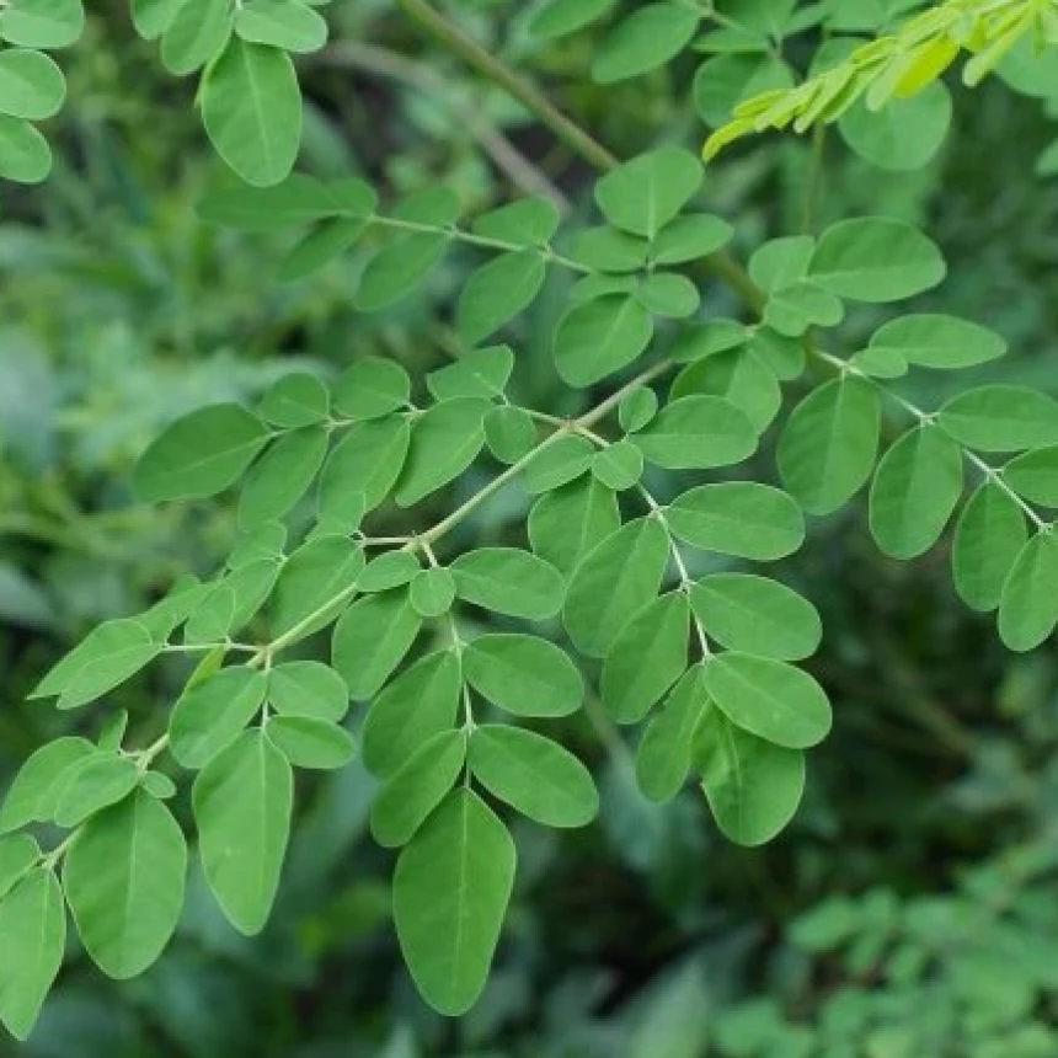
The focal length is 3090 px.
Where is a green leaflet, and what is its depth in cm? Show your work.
Pixel: (453, 899)
Edges: (443, 1013), (465, 789)
Span in pixels = √((465 − 443)² + (1013 − 789)²) = 225 px
True span ≈ 2.5 cm
Distance = focal length × true span / span in pixels = 3090 × 2.5 / 225 = 34.3 cm
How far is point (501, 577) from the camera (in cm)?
36.1
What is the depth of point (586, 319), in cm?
40.4
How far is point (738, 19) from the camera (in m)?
0.425
